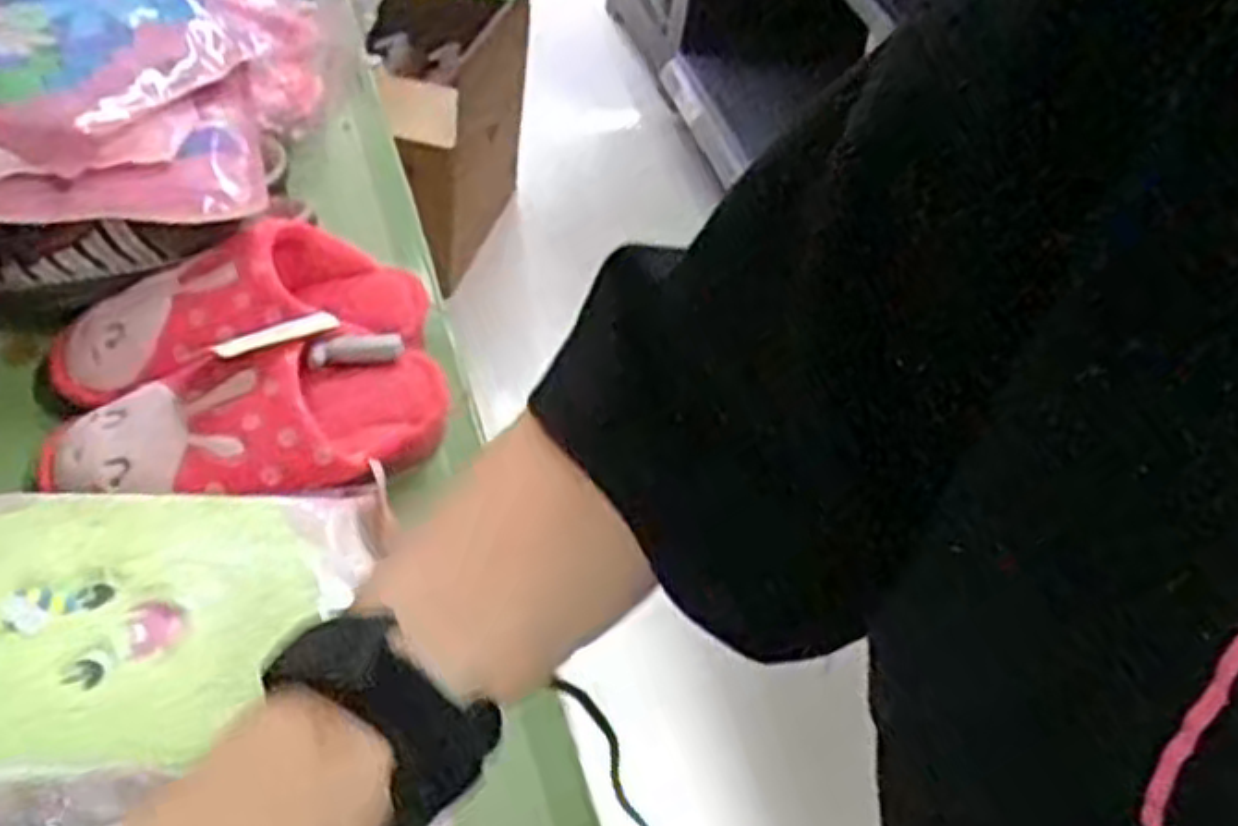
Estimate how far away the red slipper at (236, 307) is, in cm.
66.2
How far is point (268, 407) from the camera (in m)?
0.58
